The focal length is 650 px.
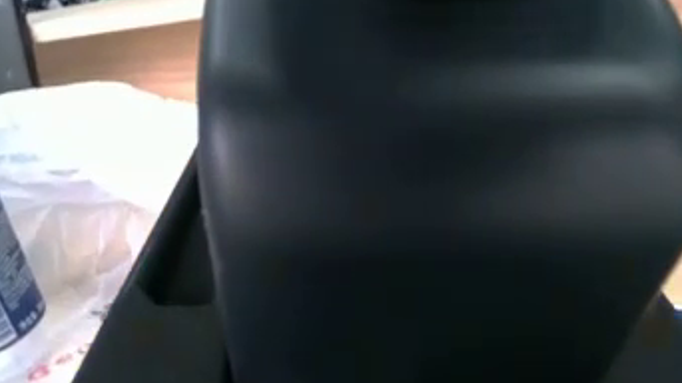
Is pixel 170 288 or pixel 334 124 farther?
pixel 170 288

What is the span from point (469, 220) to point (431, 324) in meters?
0.013

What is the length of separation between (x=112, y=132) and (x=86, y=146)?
0.022 metres

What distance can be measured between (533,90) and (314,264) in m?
0.021

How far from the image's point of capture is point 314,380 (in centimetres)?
6.4

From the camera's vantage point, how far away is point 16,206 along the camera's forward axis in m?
0.416

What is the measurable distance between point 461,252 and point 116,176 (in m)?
0.409

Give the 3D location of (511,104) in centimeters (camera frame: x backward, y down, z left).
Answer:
(-4.7, -0.6, -1.2)

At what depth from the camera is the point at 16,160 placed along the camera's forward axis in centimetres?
41.7

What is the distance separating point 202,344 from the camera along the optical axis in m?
0.079

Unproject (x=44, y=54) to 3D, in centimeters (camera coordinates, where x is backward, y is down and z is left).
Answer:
(-68.9, -14.8, 32.1)

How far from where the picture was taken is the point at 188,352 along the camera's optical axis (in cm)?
7.9

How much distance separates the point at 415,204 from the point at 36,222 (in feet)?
1.401

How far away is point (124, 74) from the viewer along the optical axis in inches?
26.27

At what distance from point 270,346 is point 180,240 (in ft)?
0.118

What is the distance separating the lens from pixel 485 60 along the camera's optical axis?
0.048 m

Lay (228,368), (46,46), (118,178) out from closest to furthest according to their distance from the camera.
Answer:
(228,368)
(118,178)
(46,46)

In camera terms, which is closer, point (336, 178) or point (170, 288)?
point (336, 178)

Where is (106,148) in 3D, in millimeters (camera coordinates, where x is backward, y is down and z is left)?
(-422, -28, 153)

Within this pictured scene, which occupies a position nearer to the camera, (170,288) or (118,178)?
(170,288)

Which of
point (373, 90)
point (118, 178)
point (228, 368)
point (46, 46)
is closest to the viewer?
point (373, 90)

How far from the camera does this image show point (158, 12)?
1.726ft

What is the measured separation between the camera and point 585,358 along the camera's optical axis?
2.46 inches
